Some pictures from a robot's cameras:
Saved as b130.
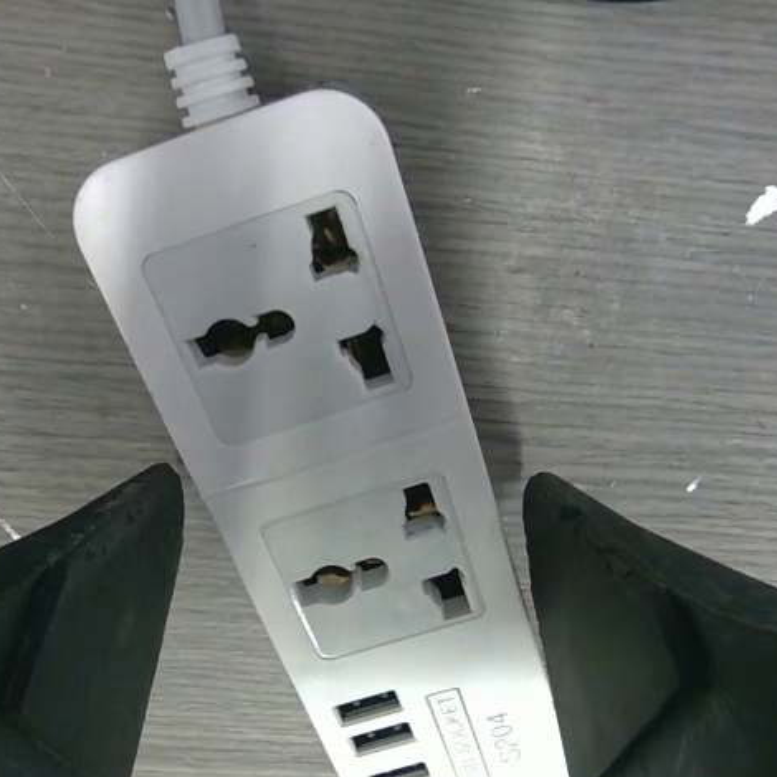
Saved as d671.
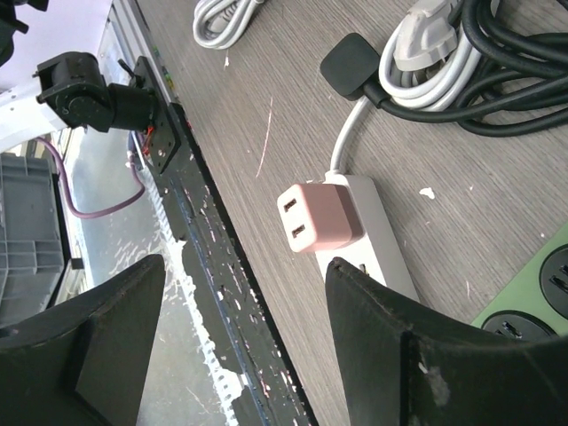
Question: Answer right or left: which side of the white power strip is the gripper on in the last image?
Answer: Left

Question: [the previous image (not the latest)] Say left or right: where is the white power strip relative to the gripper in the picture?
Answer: Left

